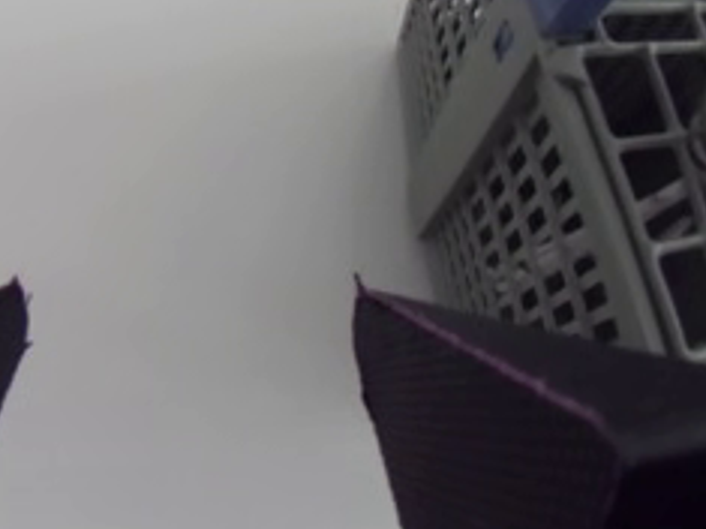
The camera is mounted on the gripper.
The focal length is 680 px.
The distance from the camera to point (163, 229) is 22.0cm.
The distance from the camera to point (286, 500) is 20.3cm.
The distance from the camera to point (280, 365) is 21.4cm.
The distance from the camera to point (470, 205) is 17.2cm.
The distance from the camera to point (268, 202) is 22.8cm.
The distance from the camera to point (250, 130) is 23.4cm.
